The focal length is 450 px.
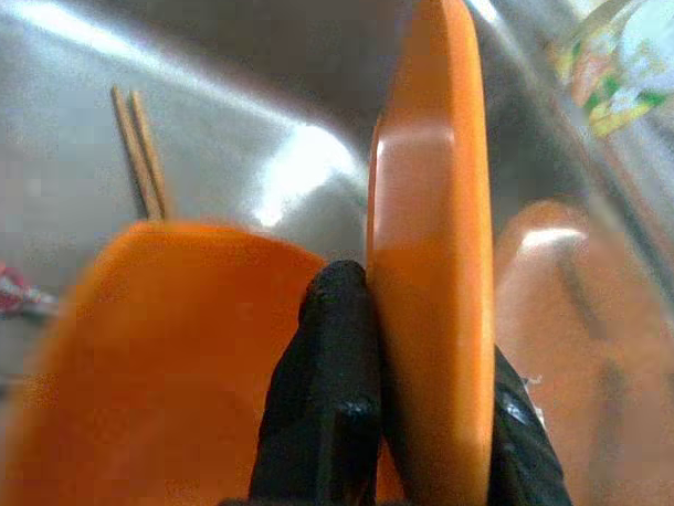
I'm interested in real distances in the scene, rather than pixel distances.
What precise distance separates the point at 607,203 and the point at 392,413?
231mm

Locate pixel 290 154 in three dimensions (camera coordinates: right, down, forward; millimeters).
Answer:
(-33, -70, 320)

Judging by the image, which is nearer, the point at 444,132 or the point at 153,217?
the point at 444,132

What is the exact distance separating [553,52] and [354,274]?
0.337 m

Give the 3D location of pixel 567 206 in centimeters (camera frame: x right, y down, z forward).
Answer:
(13.4, -2.7, 25.7)

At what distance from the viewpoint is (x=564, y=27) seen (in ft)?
1.159

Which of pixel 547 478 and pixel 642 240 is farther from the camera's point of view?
pixel 642 240

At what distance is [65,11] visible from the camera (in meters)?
0.226

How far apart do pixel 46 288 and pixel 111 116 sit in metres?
0.106

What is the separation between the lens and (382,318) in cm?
7.5

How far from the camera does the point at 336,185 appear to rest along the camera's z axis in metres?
0.337

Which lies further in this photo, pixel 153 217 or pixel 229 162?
pixel 229 162

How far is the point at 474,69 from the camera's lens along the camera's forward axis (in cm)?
6.6

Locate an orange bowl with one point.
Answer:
(153, 359)

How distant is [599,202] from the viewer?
246 millimetres

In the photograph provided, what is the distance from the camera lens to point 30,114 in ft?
0.706

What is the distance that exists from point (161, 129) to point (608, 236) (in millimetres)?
258

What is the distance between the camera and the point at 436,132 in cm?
6.7
